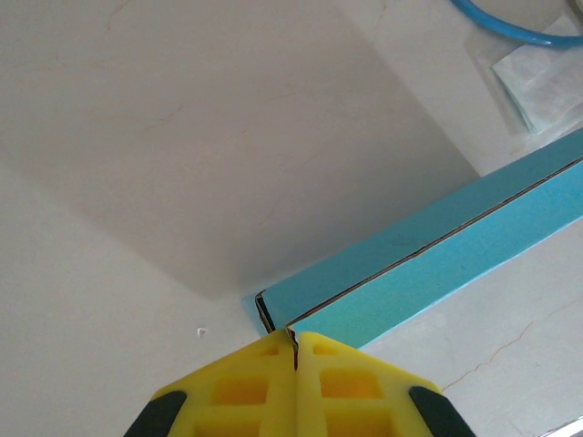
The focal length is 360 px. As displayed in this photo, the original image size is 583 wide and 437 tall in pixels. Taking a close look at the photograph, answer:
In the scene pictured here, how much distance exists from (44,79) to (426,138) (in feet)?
0.83

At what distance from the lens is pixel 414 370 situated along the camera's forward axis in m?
0.25

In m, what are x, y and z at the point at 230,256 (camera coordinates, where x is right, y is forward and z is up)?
(-0.040, 0.229, -0.024)

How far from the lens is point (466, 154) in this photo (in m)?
0.27

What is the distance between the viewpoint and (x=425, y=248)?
0.11m

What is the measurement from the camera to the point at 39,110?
8.28 inches

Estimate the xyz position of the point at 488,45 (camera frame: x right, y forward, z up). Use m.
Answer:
(0.155, 0.280, 0.136)

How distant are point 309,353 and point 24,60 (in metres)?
0.24

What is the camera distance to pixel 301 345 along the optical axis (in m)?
0.08

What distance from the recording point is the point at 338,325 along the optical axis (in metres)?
0.10

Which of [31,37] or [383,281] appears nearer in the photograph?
[383,281]

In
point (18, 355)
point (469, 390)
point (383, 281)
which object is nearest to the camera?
point (383, 281)

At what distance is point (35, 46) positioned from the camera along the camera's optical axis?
21.2 cm

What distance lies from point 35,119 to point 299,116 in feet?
0.53

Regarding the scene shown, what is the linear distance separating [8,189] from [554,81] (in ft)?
1.30

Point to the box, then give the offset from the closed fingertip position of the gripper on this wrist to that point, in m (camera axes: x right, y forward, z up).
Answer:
(437, 264), offset (0.042, 0.013, 0.021)

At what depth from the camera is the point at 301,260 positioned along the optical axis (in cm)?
23.9

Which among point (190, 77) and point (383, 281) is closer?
point (383, 281)
